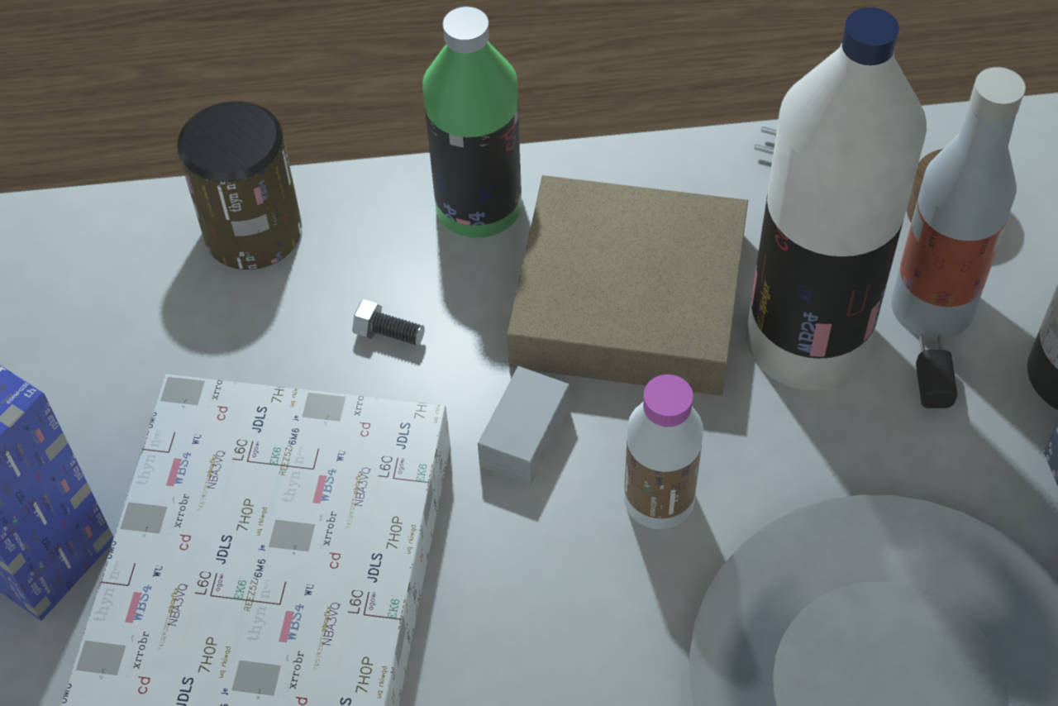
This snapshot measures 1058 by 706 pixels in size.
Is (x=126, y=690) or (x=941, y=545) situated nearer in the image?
(x=126, y=690)

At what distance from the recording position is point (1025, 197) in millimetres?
1274

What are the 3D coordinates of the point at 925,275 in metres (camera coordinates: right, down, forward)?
(0.271, -0.053, 1.153)

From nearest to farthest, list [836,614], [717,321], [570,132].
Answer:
1. [836,614]
2. [717,321]
3. [570,132]

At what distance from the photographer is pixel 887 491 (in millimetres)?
1135

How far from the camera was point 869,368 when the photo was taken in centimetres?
119.1

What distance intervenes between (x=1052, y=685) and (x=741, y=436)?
26.1 cm

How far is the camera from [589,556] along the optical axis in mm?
1113

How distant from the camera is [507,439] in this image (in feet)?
3.698

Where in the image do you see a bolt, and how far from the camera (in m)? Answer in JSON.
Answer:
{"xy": [384, 324], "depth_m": 1.197}

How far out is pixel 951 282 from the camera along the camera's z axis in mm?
1146

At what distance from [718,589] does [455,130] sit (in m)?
0.362

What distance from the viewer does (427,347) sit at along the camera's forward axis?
1209mm

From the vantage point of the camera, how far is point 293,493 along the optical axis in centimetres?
108.4

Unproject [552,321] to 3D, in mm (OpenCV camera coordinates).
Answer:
(16, -21, 1167)

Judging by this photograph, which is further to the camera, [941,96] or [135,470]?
[941,96]

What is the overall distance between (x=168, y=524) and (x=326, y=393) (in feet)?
0.445

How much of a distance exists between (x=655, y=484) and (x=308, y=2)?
1.754 m
